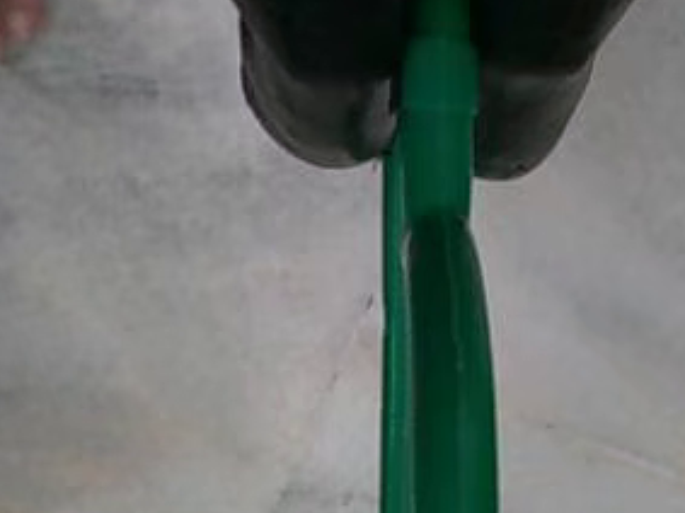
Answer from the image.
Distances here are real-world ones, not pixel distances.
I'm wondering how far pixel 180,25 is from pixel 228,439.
About 0.273 m apart.
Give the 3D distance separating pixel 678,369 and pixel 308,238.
It's about 0.263 m.
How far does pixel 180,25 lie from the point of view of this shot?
Somewhere near 0.615 m.
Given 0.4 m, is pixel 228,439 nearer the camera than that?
No
